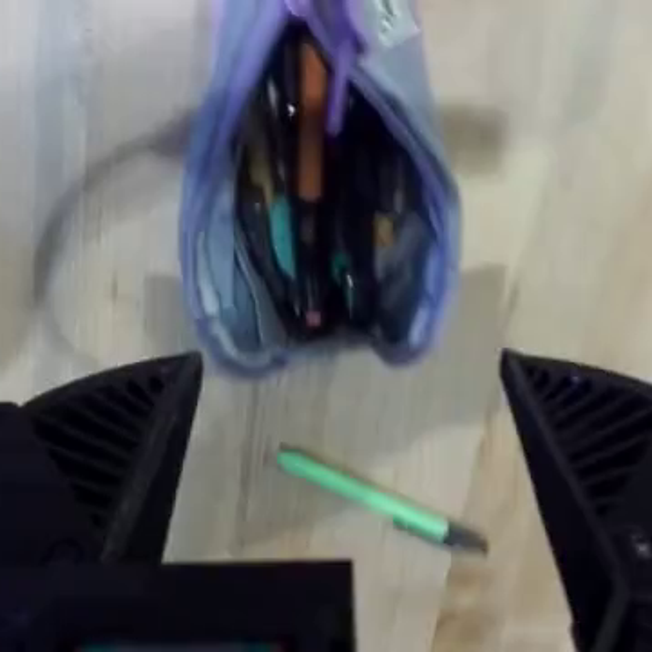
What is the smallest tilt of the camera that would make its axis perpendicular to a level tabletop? ~20 deg
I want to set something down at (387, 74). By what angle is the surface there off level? ~66 deg
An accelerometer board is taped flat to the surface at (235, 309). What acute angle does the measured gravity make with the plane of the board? ~26 deg
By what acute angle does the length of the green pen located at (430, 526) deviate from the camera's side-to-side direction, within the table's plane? ~31 deg
